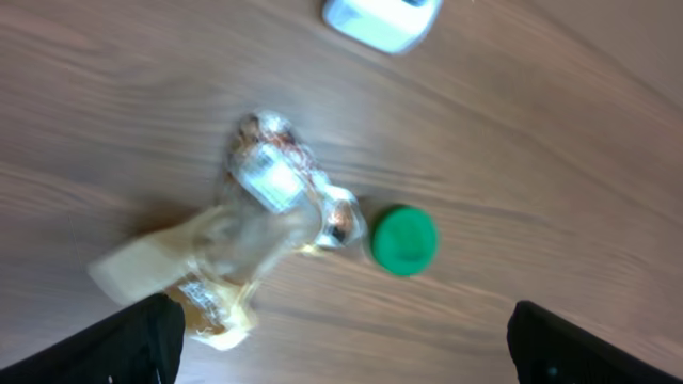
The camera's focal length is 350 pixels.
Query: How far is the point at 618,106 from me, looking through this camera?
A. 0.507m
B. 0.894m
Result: A
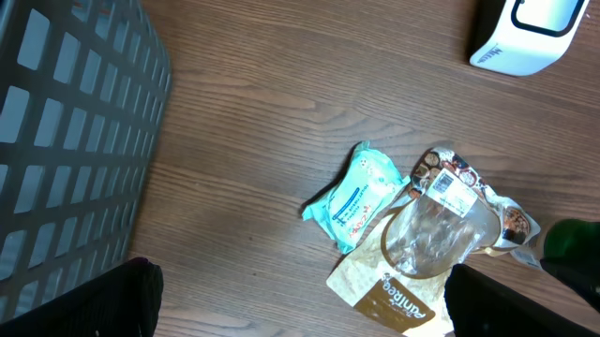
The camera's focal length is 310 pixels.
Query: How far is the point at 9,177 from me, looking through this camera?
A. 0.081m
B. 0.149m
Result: B
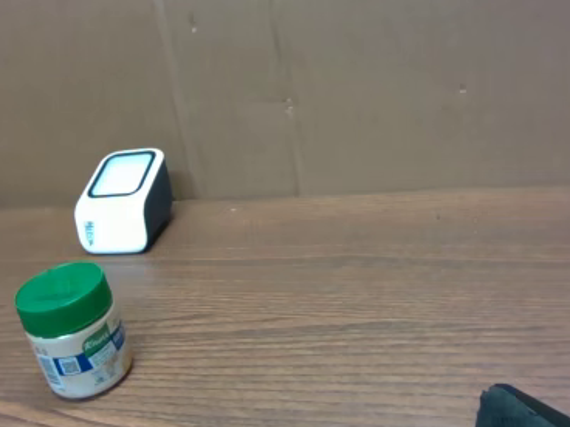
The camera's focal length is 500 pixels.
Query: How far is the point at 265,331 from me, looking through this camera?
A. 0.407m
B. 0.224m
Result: A
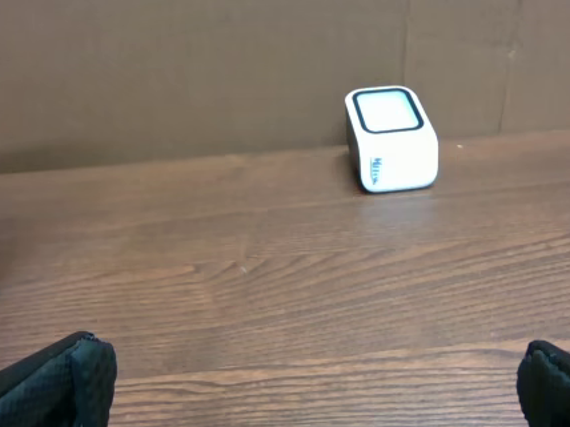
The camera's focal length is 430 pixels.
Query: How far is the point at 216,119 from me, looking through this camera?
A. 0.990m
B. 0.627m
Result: B
